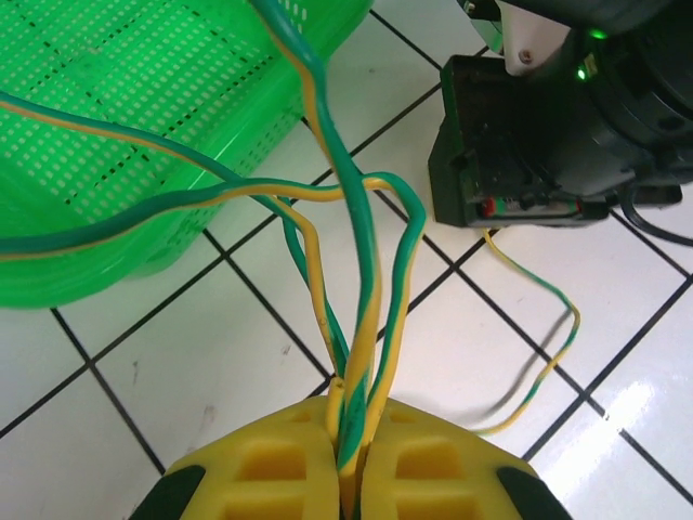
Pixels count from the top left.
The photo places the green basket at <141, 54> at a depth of 310 millimeters.
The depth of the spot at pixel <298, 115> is 274 millimeters.
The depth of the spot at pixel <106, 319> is 256 millimeters.
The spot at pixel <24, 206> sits 262 millimeters from the camera.
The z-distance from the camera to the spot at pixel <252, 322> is 253 millimeters.
